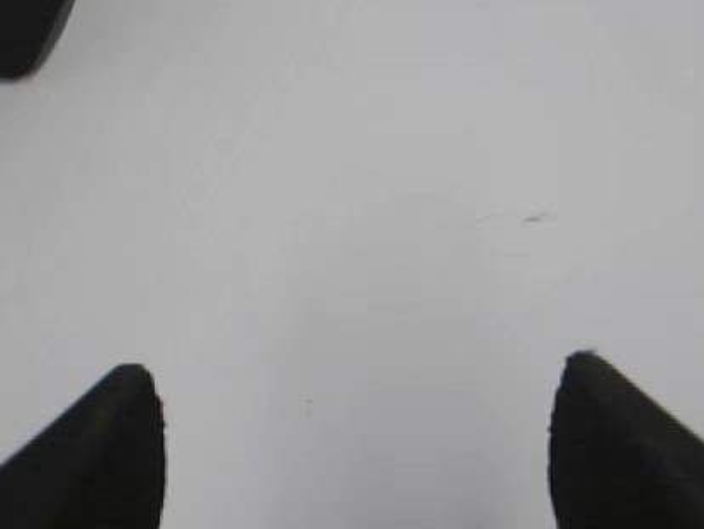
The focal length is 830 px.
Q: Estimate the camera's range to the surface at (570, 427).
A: 11.2 centimetres.
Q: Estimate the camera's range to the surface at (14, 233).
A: 39.4 centimetres.
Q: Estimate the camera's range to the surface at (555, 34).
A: 48.7 centimetres.
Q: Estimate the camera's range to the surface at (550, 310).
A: 38.9 centimetres.
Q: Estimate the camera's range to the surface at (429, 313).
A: 38.5 centimetres.
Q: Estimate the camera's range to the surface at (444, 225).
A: 41.2 centimetres.
